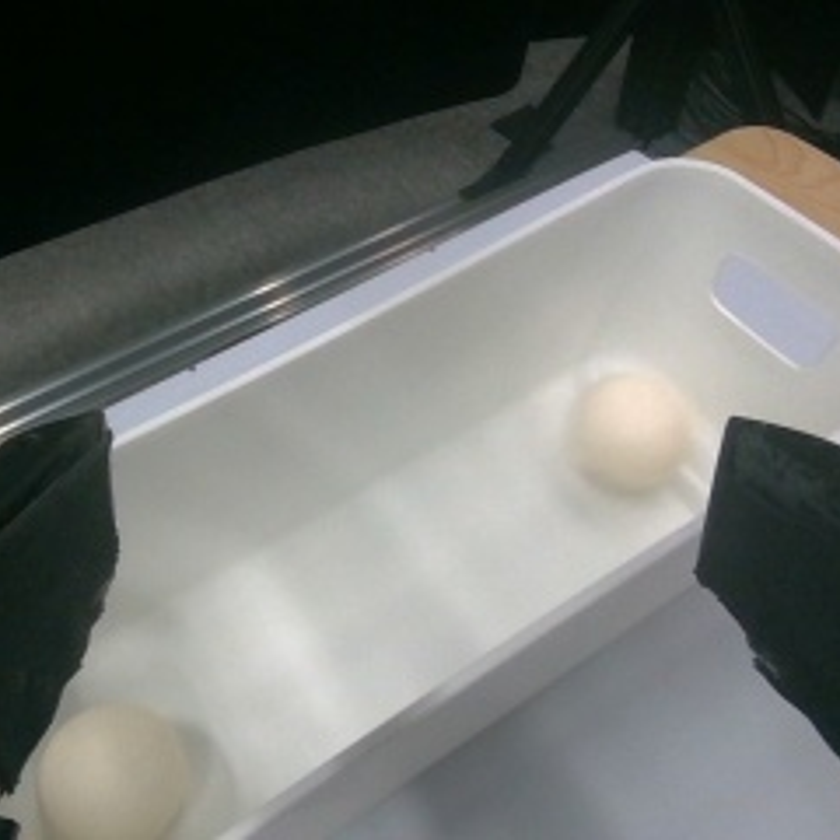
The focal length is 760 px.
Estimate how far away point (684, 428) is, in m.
0.277
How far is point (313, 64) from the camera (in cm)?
117.0
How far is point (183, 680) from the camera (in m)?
0.247
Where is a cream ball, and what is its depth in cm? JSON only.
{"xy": [635, 411], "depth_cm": 28.0}
